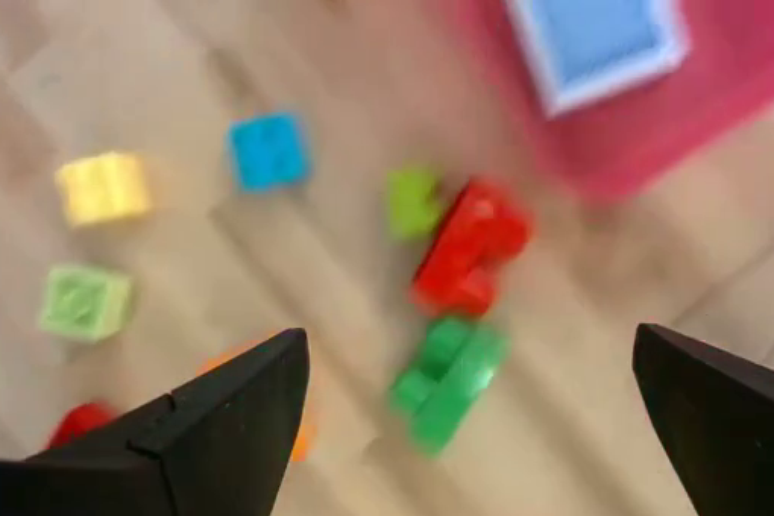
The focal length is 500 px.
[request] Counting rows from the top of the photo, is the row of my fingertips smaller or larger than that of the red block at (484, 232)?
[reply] The row number is larger for the fingertips.
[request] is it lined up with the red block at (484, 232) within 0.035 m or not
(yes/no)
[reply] yes
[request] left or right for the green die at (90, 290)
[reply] To bring the tool in line with the green die at (90, 290), nudge it left.
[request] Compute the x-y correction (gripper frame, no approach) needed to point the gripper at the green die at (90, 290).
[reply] To line the gripper up with the green die at (90, 290) in its own frame, it should move 0.193 m left and 0.045 m down.
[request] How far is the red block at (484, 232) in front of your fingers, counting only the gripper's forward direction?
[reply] The gripper's remaining advance to be level with the red block at (484, 232) is 0.124 m.
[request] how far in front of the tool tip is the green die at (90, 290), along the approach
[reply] In the pointing direction, the distance still to close between the jaws and the green die at (90, 290) is 0.141 m.
